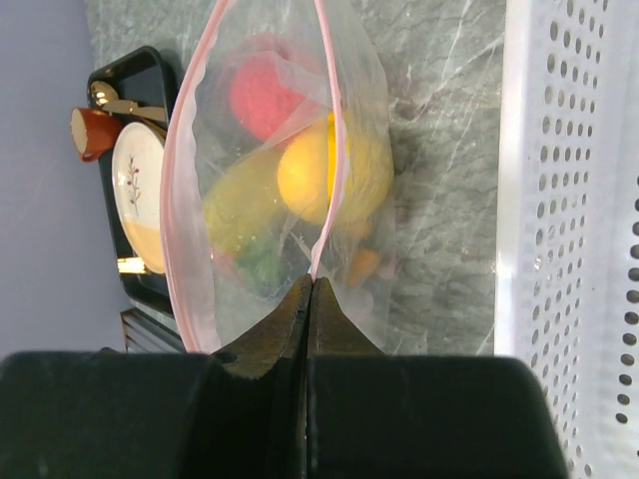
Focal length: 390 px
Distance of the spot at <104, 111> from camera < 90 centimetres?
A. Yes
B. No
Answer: A
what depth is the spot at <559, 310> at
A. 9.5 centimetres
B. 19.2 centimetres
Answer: B
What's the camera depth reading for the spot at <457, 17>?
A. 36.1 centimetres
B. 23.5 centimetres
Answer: B
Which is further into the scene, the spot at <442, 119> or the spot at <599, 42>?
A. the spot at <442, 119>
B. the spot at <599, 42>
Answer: A
